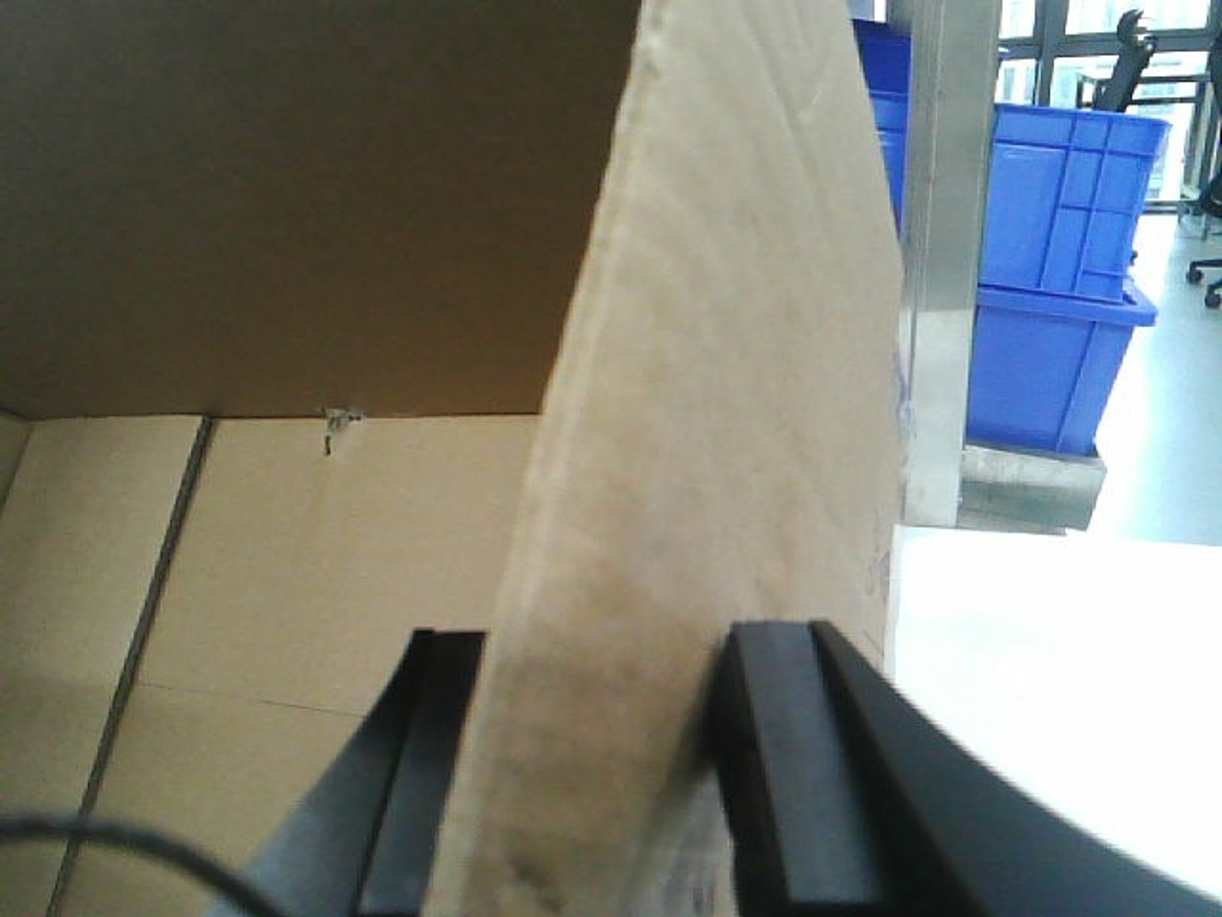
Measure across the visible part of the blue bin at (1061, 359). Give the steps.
Real size ≈ 14.3 cm
Opposite edges: (1052, 449), (1068, 297)
Size in pixels = √((1068 − 1052)² + (449 − 297)²) = 153 px
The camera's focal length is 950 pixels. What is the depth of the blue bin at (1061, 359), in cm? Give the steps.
Depth = focal length × real size / size in pixels = 950 × 14.3 / 153 = 88.8 cm
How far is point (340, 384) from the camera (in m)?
0.345
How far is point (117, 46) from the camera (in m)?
0.222
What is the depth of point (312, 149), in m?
0.237
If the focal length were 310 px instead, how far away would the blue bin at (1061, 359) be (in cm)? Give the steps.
Depth = focal length × real size / size in pixels = 310 × 14.3 / 153 = 29.0 cm
